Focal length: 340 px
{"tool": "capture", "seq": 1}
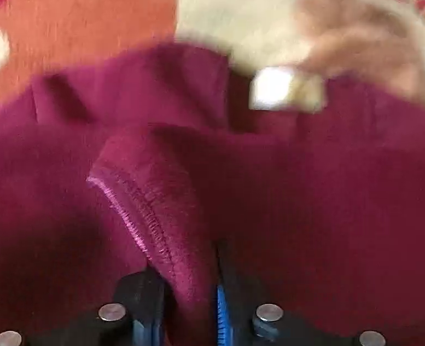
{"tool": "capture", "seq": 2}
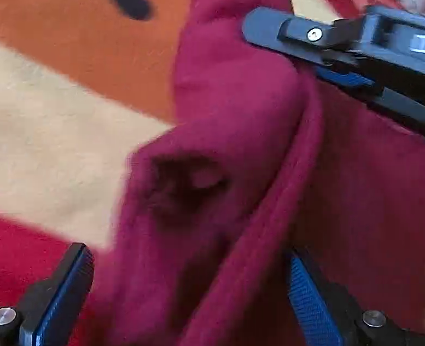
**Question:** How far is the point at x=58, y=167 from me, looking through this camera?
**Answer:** 13.9 centimetres

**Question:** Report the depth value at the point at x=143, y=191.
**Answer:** 12.8 centimetres

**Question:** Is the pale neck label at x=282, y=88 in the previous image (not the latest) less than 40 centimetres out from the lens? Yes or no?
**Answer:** yes

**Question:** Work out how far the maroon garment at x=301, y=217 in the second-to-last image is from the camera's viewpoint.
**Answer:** 14.6 centimetres

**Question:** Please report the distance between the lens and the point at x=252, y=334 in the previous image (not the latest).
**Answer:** 7.4 centimetres

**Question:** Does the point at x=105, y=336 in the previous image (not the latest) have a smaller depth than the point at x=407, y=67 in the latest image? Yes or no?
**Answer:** yes

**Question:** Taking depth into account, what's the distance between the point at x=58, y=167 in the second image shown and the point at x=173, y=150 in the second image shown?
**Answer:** 5.7 centimetres

